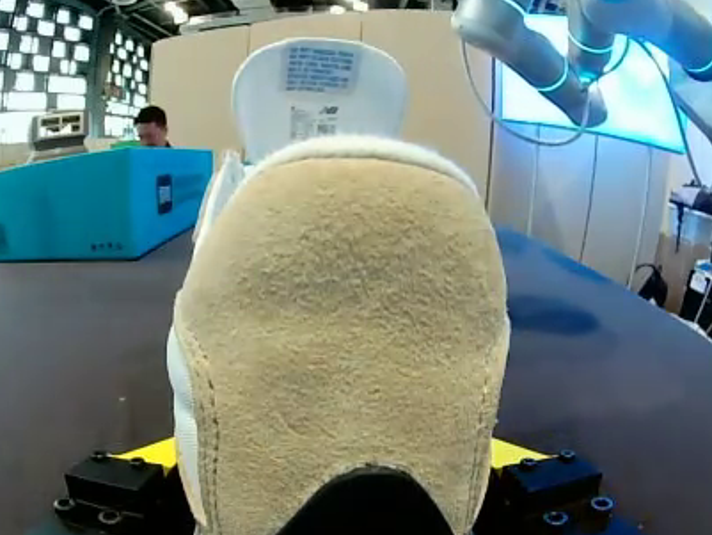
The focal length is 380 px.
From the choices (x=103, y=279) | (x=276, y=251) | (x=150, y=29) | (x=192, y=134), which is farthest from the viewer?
(x=150, y=29)

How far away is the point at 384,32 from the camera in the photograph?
78.30 inches

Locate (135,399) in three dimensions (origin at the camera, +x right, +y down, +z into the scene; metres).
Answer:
(-0.117, 0.069, 0.166)

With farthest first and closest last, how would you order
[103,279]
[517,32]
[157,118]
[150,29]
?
[150,29] → [157,118] → [517,32] → [103,279]

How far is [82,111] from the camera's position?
108.92 inches

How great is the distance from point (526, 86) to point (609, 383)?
1.983 meters

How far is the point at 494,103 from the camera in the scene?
198.0cm

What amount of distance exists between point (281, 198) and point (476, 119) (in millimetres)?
2300

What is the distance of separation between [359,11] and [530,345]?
2413 mm

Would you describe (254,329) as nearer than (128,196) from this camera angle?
Yes

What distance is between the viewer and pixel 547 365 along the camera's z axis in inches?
8.94

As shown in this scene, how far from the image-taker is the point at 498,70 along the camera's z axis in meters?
1.890

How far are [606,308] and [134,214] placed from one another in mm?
556

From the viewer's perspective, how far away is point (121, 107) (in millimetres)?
5195

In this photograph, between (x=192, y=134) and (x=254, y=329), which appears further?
(x=192, y=134)

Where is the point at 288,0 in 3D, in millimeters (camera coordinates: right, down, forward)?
(-1055, -4535, 5112)

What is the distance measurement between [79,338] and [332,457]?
0.842 ft

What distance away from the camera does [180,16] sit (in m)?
5.019

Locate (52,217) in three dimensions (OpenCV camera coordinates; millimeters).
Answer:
(-400, -75, 375)

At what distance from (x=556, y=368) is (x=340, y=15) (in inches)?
96.97

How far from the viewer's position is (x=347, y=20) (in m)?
2.013

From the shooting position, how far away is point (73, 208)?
1.235ft

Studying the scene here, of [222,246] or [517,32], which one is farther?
[517,32]
